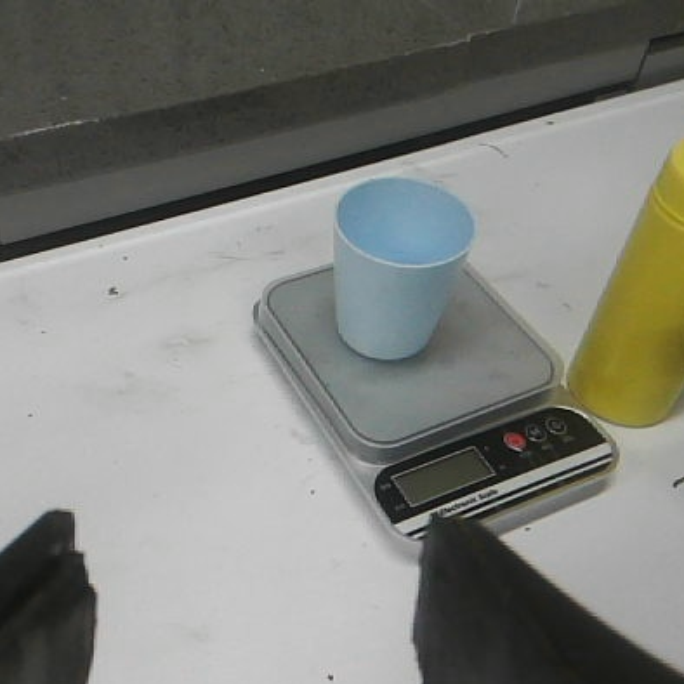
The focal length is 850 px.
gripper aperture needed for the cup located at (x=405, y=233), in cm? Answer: Somewhere near 6.7 centimetres.
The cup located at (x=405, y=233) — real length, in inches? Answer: I'd put the cup located at (x=405, y=233) at 3.9 inches.
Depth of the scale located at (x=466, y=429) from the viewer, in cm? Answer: Approximately 47.5 centimetres.
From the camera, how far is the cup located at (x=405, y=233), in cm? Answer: That's 48.1 centimetres.
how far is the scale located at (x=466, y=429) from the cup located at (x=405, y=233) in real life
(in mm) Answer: I'd say 115 millimetres.
